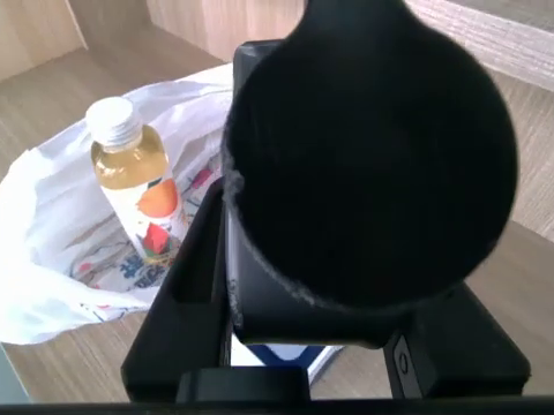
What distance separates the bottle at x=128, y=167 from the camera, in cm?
30.7 cm.
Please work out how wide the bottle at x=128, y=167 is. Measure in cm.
5.8 cm.
